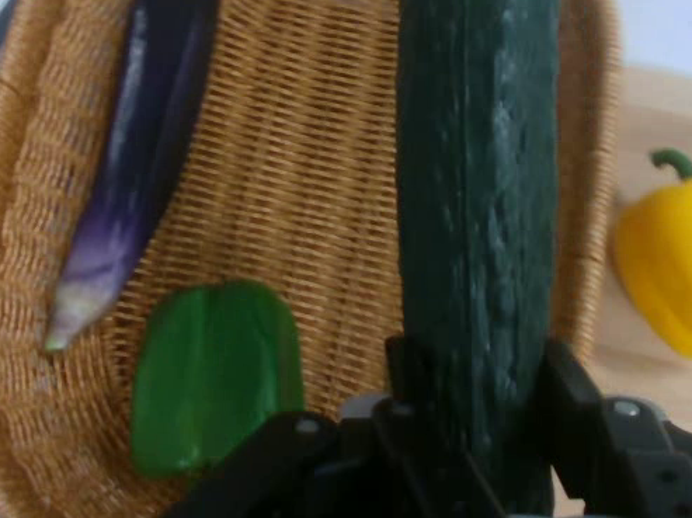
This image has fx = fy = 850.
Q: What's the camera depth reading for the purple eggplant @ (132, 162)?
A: The purple eggplant @ (132, 162) sits about 39.2 cm away.
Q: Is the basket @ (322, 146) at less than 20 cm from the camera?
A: No
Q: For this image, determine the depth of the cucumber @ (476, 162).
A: I'd estimate 15.0 cm.
